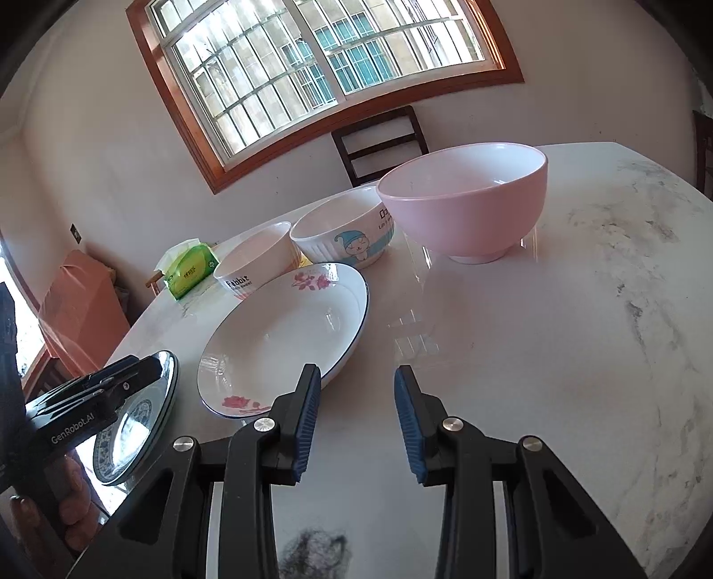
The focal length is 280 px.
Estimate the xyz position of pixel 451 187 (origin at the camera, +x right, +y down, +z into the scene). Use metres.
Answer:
(0.100, -0.120, 0.257)

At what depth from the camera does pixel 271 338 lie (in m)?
0.26

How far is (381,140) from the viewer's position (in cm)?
96.1

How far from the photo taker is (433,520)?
3.72 inches

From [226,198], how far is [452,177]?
1298 mm

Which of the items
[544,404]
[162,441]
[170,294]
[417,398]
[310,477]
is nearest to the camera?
[417,398]

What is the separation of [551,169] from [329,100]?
1.14 metres

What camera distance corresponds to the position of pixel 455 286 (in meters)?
0.21

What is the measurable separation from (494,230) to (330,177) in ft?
3.53

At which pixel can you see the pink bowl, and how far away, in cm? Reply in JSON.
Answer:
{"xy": [468, 201], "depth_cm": 14.8}

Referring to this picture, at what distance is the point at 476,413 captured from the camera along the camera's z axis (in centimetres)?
13.0

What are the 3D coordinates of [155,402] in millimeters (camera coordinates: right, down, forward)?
(-231, 115, 239)

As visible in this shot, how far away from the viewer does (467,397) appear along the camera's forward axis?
14.0 centimetres

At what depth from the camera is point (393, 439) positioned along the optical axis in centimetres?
13.9

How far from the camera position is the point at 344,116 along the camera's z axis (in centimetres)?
91.7

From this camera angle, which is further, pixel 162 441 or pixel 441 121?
pixel 441 121

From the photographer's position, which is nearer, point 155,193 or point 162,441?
point 162,441

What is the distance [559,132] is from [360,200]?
1137 mm

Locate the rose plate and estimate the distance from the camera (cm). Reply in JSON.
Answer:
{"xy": [285, 334], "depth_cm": 25.7}
